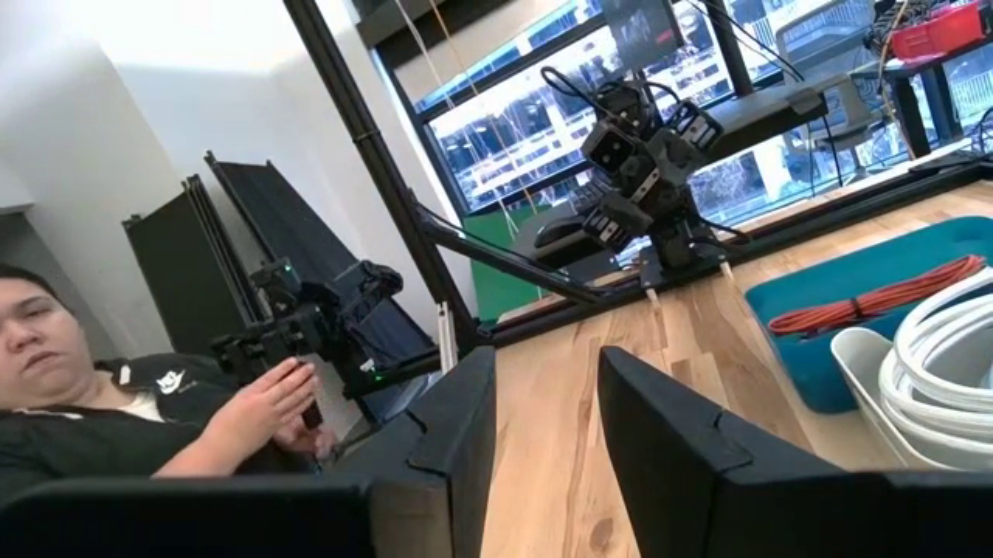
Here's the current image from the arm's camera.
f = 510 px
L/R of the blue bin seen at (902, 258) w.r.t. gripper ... right
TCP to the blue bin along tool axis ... 30.3 centimetres
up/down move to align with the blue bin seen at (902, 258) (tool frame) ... 7.4 centimetres down
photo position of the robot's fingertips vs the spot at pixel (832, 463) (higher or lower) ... higher
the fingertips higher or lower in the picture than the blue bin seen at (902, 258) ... lower
